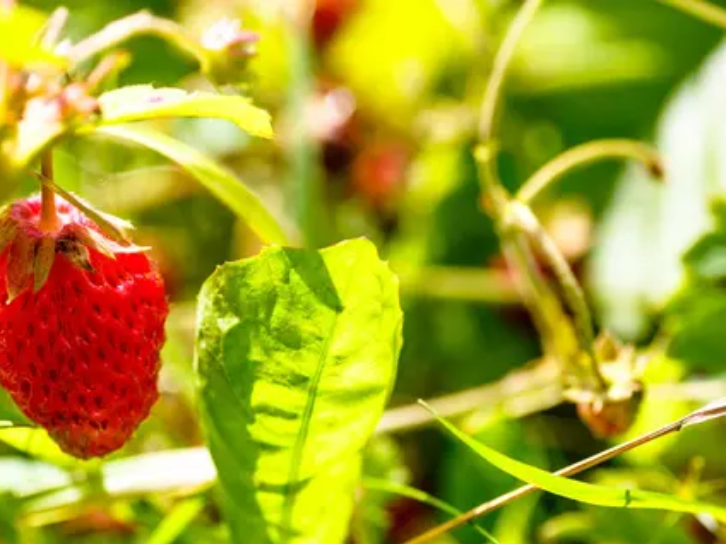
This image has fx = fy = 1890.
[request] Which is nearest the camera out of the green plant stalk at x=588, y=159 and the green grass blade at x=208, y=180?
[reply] The green grass blade
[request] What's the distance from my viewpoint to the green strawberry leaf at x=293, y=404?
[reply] Roughly 144 mm
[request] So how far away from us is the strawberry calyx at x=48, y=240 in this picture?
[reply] Roughly 137 mm
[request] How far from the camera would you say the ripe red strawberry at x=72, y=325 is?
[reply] Roughly 139 mm
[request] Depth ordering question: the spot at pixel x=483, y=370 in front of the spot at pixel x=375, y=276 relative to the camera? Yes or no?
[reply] No
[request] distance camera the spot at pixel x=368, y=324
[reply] Roughly 140 mm
